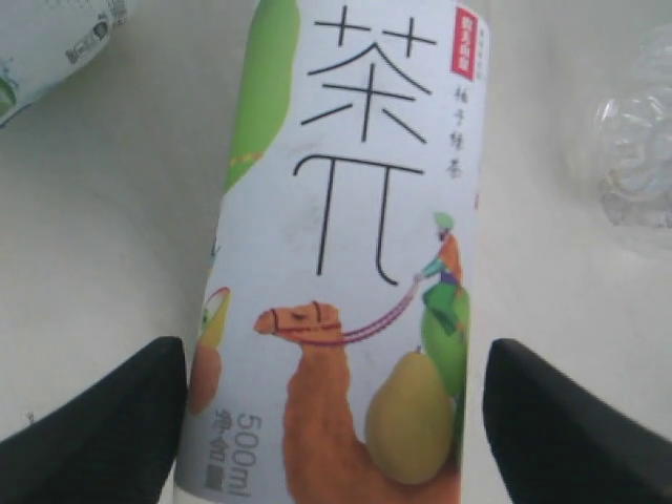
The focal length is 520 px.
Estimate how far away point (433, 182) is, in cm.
11.0
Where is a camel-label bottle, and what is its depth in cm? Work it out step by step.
Location: (348, 209)
Edge pixels: (215, 244), (472, 260)
Size in the image = sqrt((472 - 215)^2 + (260 - 244)^2) = 257 px
Physical size ≈ 5.6 cm
Distance = focal length * physical size / size in the image = 520 * 5.6 / 257 = 11.3 cm
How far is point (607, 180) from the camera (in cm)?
16.8
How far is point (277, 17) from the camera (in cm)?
11.9
